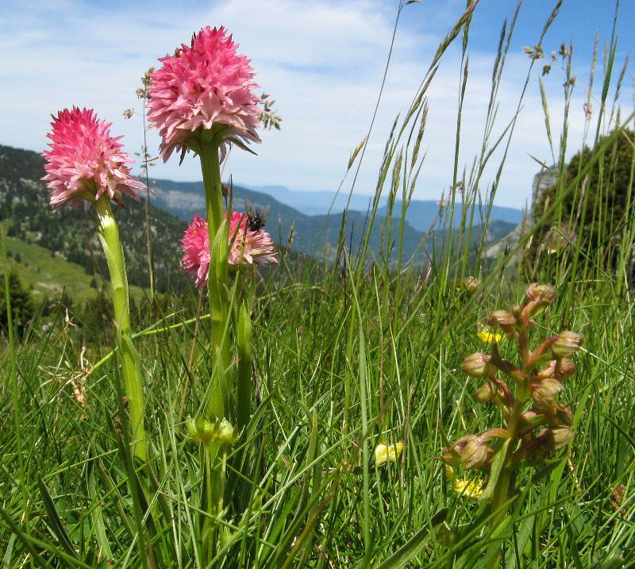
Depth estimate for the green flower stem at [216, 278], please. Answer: 19.3 cm
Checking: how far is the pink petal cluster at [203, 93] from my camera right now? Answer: 19.7 cm
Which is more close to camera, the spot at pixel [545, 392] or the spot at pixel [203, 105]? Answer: the spot at pixel [545, 392]
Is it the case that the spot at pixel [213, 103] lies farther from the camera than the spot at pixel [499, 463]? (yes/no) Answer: yes
